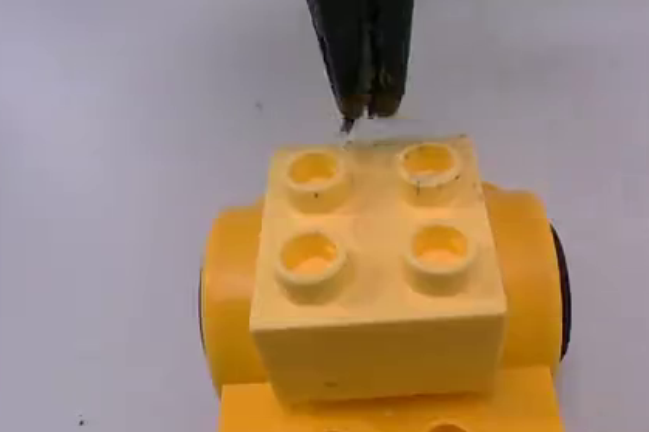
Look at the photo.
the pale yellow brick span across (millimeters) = 33
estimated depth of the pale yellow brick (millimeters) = 84
